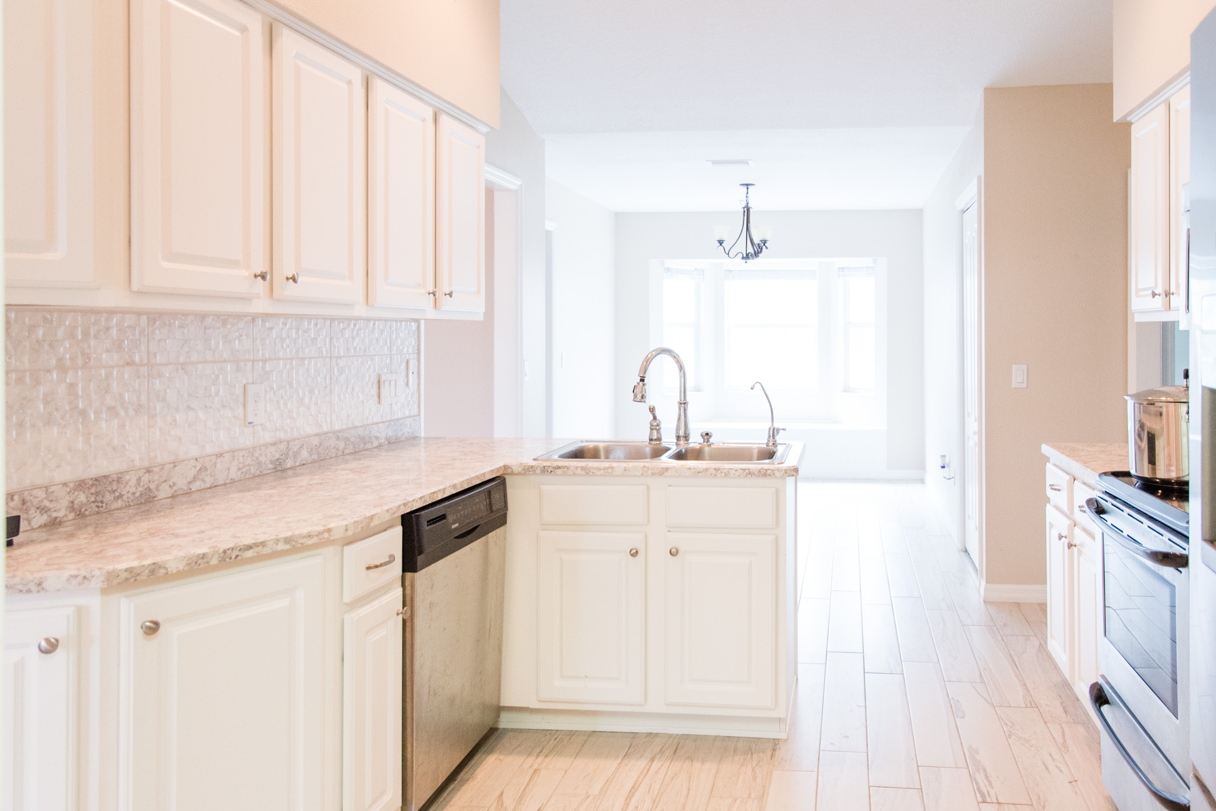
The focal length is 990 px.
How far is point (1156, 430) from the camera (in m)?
2.389
